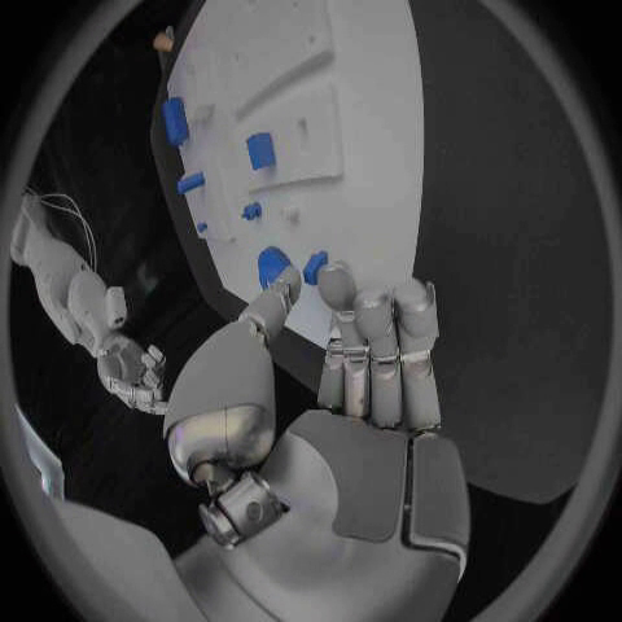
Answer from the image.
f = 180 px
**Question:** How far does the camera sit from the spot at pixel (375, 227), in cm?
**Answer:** The camera is 10.7 centimeters from the spot at pixel (375, 227).

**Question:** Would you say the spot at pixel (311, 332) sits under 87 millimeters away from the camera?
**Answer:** No.

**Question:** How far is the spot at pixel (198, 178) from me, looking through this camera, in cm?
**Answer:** I'd estimate 17.7 centimeters.

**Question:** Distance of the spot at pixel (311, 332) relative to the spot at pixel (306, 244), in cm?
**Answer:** Around 8.8 centimeters.

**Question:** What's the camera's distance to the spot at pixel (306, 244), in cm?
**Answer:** The spot at pixel (306, 244) sits about 15.1 centimeters away.

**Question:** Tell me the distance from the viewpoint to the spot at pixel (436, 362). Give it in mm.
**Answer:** Roughly 131 millimeters from the viewpoint.

